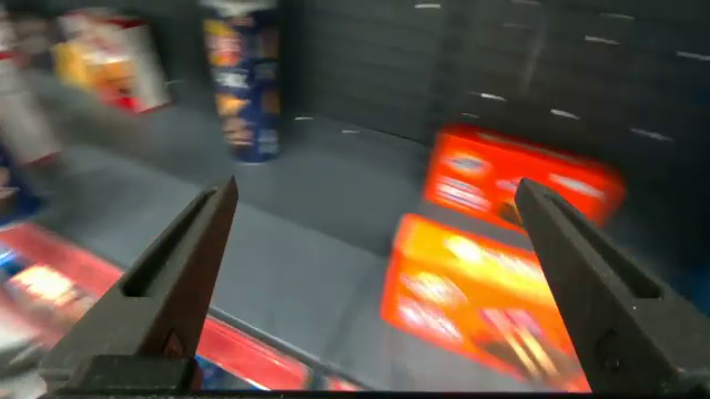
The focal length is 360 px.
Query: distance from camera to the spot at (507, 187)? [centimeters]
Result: 41.7
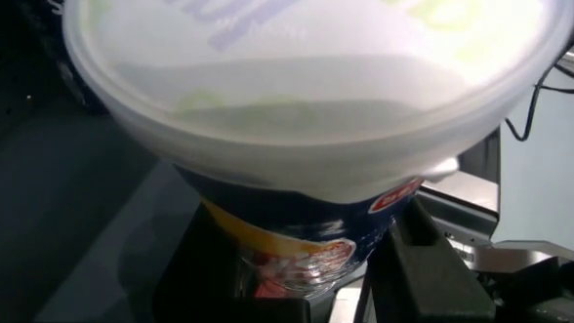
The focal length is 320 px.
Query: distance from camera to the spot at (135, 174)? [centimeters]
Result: 29.9
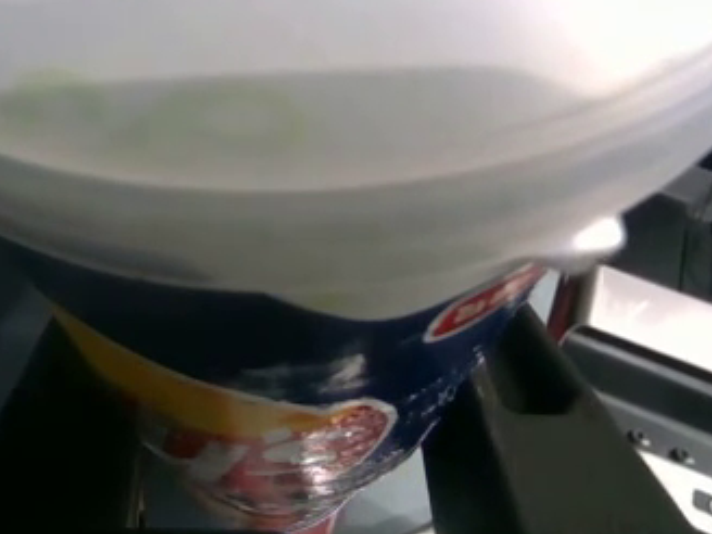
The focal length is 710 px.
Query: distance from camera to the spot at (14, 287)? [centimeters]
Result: 29.1
